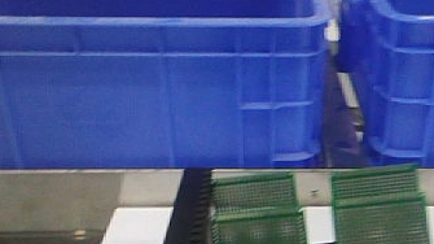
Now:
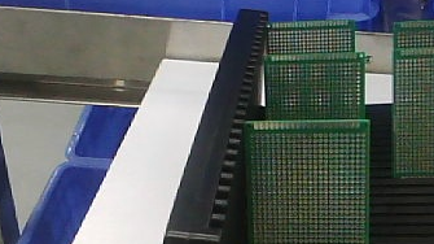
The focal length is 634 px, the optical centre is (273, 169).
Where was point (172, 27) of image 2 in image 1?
[124, 178]
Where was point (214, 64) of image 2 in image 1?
[167, 209]
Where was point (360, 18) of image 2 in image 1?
[303, 157]
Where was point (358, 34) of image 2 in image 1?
[300, 174]
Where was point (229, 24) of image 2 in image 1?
[179, 171]
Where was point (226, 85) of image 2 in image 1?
out of view
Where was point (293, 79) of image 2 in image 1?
[238, 237]
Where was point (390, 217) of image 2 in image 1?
out of view
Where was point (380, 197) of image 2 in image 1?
out of view
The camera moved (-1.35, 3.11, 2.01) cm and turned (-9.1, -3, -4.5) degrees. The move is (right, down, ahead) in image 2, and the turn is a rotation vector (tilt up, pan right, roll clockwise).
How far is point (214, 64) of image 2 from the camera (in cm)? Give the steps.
Same point in image 1: (167, 209)
Lens distortion: small
With the camera's turn undone = (167, 209) rotated by (9.1, 3, 4.5) degrees = (202, 101)
Parallax in y = 101 - 64 = 37 px
Pixels from centre = 101 - 169 = -68 px
Depth = (focal length * move down - pixels from centre * move ahead) / parallax = (634 * 3.11 - (-68) * 2.01) / 37 = (1971.74 - (-136.68)) / 37 = 2108.42 / 37 = 57.0 cm
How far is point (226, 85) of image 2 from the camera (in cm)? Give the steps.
Same point in image 1: out of view, so can't triangulate
Depth: about 32.7 cm
